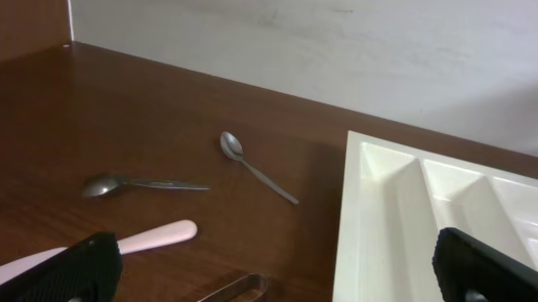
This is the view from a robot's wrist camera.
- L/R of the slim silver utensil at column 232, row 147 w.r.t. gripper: left
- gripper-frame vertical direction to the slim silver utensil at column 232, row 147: down
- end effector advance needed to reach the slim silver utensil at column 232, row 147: 0.313 metres
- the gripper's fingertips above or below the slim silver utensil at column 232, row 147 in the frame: below
